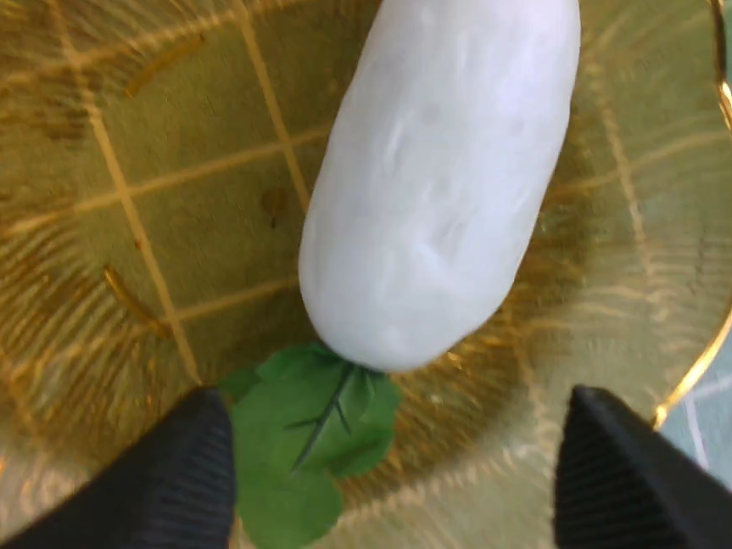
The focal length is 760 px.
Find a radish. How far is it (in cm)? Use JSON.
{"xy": [448, 134], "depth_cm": 17.4}
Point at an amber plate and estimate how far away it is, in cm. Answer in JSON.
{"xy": [90, 81], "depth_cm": 21.3}
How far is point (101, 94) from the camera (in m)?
0.214
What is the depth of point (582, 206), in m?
0.232
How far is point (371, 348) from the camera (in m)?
0.192
